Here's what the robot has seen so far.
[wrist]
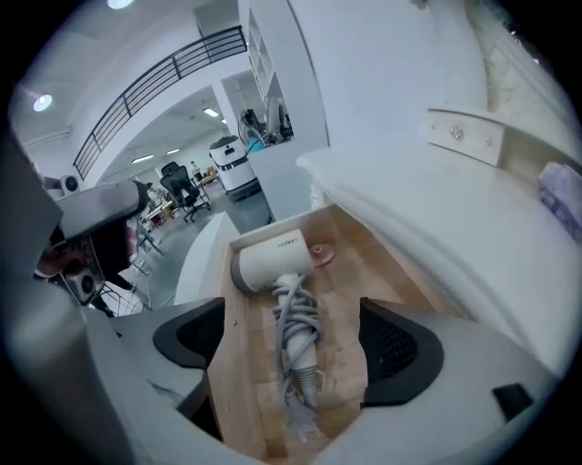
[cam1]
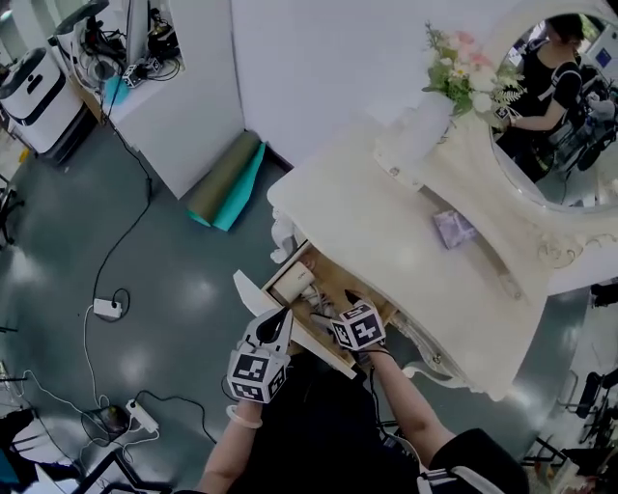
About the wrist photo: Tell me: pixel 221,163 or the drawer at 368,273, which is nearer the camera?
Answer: The drawer at 368,273.
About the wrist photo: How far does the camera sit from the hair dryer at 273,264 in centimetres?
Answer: About 19.0 centimeters.
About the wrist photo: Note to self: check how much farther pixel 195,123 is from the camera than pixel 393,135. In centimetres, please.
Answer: About 258.2 centimeters.
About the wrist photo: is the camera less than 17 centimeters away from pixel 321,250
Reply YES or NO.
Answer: NO.
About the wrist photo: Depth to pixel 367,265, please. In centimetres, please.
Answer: About 20.2 centimeters.
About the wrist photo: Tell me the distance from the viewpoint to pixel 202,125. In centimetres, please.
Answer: About 310.8 centimeters.
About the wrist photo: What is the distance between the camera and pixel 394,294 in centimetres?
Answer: About 15.5 centimeters.
